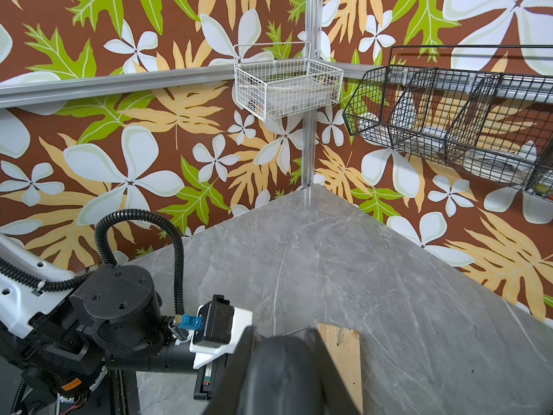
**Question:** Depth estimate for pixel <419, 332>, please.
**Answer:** ~46.3cm.

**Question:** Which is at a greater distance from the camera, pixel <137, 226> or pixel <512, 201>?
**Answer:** Pixel <137, 226>.

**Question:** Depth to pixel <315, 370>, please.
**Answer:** ~7.0cm.

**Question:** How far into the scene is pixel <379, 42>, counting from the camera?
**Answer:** ~57.1cm.

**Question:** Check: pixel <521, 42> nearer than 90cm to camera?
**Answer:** Yes.

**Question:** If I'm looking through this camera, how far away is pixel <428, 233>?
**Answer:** ~63.4cm.

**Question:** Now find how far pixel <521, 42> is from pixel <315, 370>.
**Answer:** ~58.7cm.

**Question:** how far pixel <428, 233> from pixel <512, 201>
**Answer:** ~19.4cm.

